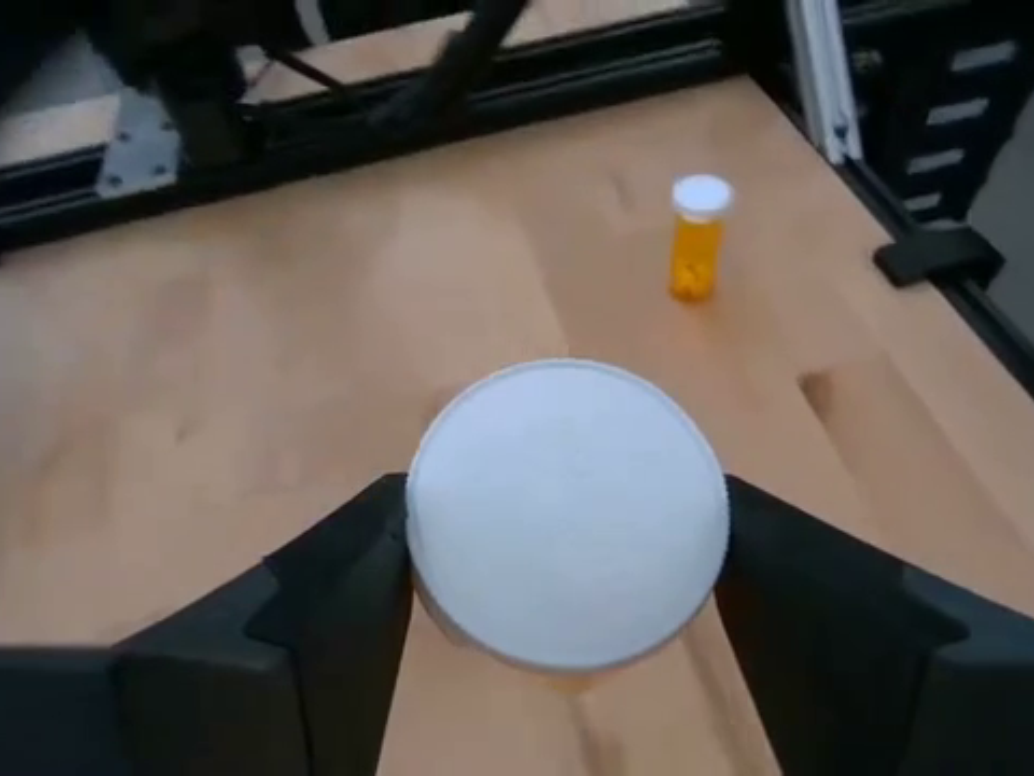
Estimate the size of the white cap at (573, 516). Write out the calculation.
Real size ≈ 4.2 cm
Opposite edges: (410, 516), (727, 516)
Size in the image = 727 - 410 = 317 px
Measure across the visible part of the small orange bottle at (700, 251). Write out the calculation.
Real size ≈ 6.2 cm
Opposite edges: (699, 299), (702, 176)
Size in the image = sqrt((702 - 699)^2 + (299 - 176)^2) = 123 px
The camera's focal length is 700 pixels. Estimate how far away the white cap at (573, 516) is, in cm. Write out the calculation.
Distance from the camera = focal length * real size / size in the image = 700 * 4.2 / 317 = 9.3 cm
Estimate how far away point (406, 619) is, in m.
0.097
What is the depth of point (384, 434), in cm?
33.2
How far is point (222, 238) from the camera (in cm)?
43.8
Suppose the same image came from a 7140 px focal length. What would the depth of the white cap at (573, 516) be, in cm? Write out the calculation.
Distance from the camera = focal length * real size / size in the image = 7140 * 4.2 / 317 = 94.6 cm
